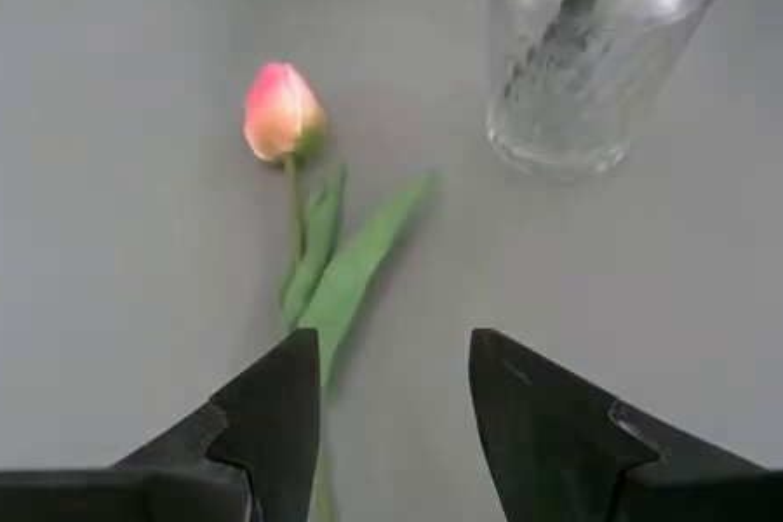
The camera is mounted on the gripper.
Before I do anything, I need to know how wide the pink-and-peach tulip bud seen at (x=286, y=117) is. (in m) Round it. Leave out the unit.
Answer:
0.03
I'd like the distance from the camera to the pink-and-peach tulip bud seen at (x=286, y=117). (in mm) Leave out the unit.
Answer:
228
